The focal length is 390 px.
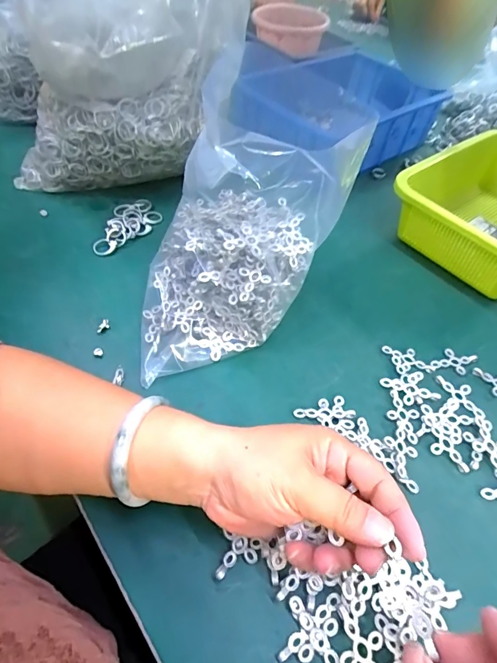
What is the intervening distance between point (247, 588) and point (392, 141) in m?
0.60

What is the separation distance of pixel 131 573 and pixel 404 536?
17.1 cm

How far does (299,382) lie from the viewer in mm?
352

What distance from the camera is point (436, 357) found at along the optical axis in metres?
0.38

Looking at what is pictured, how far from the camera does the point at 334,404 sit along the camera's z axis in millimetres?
337

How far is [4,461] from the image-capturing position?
0.793 ft

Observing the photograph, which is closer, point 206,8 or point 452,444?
point 452,444

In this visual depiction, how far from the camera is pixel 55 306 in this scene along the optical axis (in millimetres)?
379

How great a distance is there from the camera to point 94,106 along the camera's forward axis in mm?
404

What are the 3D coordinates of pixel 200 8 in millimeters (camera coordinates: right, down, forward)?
(-49, -327, 396)

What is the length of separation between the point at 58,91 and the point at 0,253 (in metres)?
0.18

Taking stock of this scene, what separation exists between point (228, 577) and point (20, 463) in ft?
0.49

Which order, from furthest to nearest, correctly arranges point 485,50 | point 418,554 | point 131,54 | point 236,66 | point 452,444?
point 485,50 > point 236,66 > point 131,54 > point 452,444 > point 418,554

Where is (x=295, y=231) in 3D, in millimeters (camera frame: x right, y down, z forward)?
(47, -99, 385)

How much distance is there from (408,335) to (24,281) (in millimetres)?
395

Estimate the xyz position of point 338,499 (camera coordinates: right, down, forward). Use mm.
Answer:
(46, 86, 200)

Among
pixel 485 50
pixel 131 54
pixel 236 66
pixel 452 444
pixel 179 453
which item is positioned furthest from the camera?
pixel 485 50

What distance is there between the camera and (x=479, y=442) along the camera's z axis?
1.056 feet

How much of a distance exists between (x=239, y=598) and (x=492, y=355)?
1.038ft

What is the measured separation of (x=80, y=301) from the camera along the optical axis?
15.03 inches

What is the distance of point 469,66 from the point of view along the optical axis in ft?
2.50

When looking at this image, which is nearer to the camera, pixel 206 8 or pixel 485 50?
pixel 206 8
